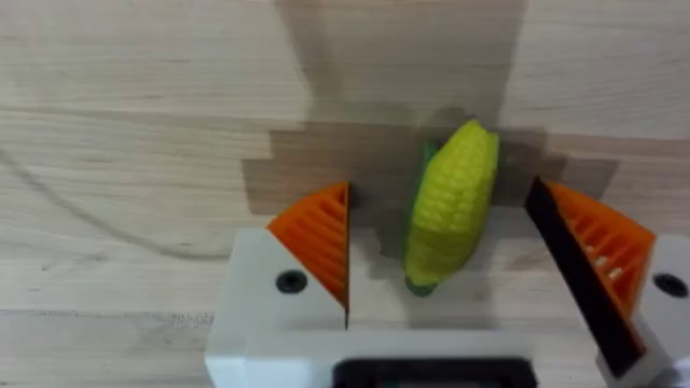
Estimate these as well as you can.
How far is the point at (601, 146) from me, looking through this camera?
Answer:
about 6.7 inches
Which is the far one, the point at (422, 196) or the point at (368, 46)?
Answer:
the point at (422, 196)
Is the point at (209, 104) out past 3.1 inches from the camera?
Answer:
yes
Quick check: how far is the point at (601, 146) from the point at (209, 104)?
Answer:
about 6.4 inches
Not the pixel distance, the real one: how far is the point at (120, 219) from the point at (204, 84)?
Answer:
about 3.3 inches
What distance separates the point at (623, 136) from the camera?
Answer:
about 6.6 inches
